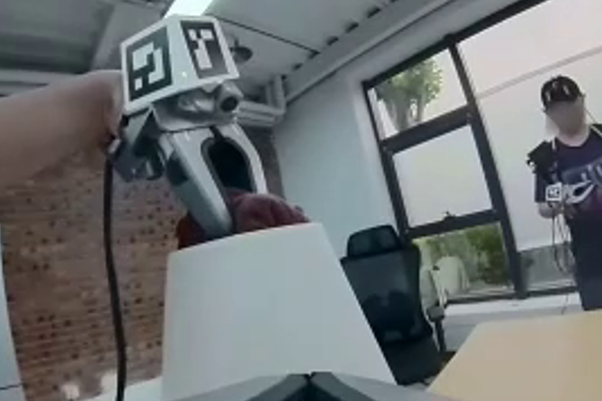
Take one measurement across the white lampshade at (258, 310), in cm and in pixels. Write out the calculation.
Actual size ~ 15.2 cm
Edge pixels: (165, 318), (356, 302)
Size in the image = sqrt((356 - 165)**2 + (318 - 302)**2) = 192 px
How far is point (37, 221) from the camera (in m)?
2.081
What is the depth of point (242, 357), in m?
0.220
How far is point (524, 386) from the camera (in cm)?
53.5
